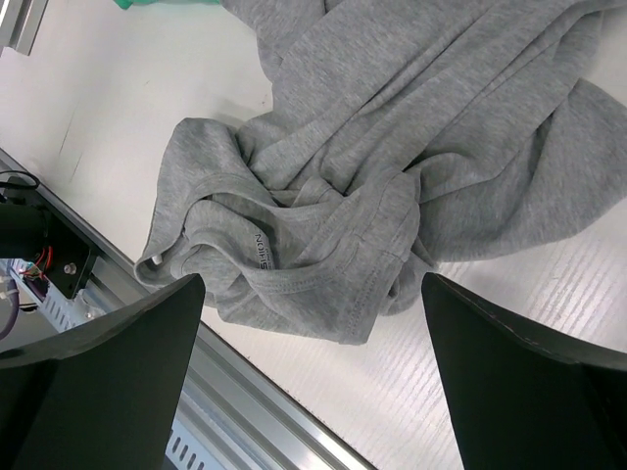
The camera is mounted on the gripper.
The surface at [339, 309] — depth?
It's roughly 8.9in from the lens.
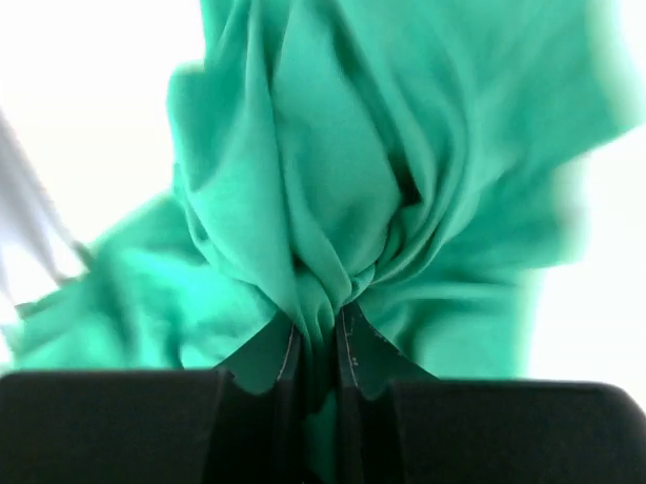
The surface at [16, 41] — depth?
It's roughly 8.6in from the lens.
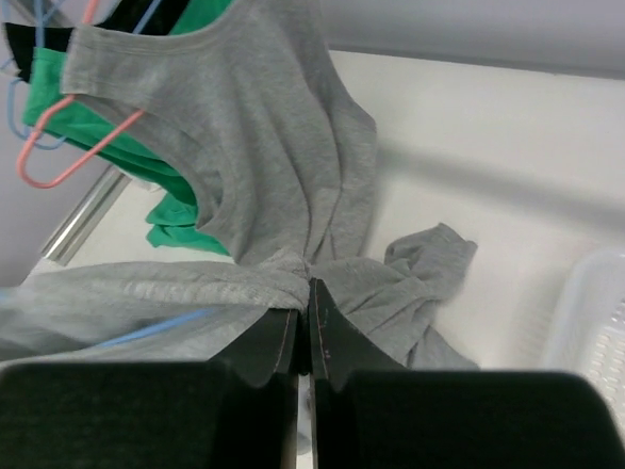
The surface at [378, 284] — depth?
It's roughly 18.7in from the lens.
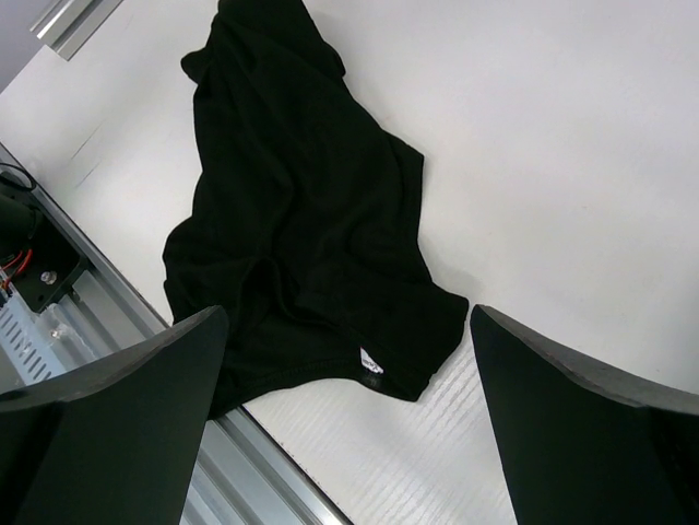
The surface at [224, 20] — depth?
It's roughly 13.2in from the lens.
